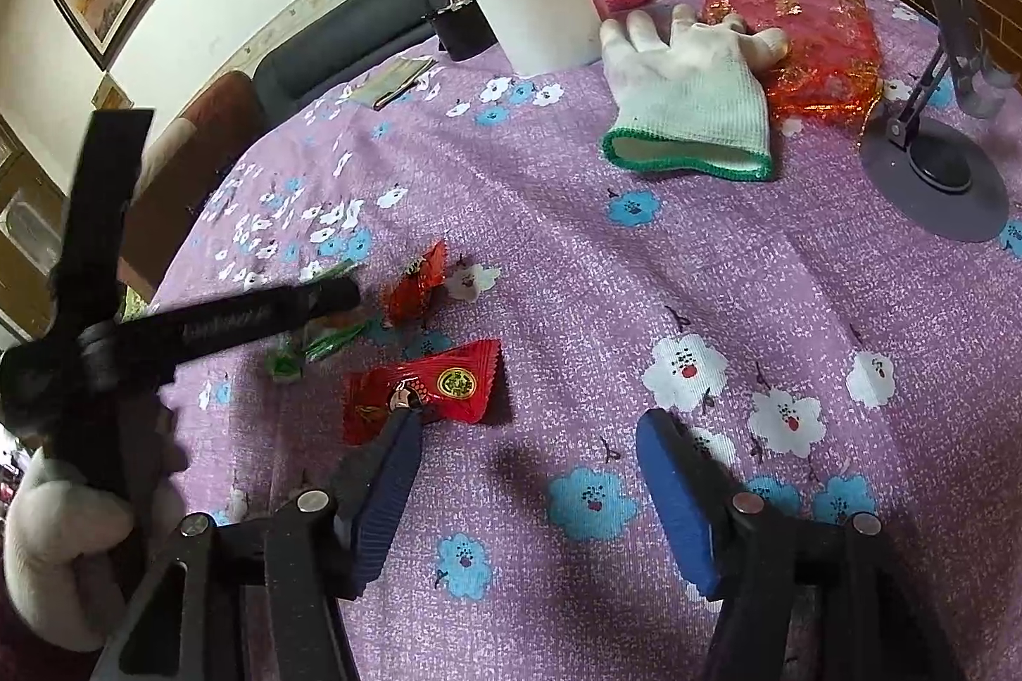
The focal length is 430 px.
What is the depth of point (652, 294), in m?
0.139
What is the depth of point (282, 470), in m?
0.172
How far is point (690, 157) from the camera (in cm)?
16.5
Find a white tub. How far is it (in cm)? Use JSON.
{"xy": [534, 8], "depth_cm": 23.1}
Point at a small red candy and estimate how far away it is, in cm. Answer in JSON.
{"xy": [414, 285], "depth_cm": 19.2}
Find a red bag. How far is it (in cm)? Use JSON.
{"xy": [815, 29], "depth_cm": 16.9}
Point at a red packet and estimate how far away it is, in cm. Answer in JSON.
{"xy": [429, 388], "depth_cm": 15.3}
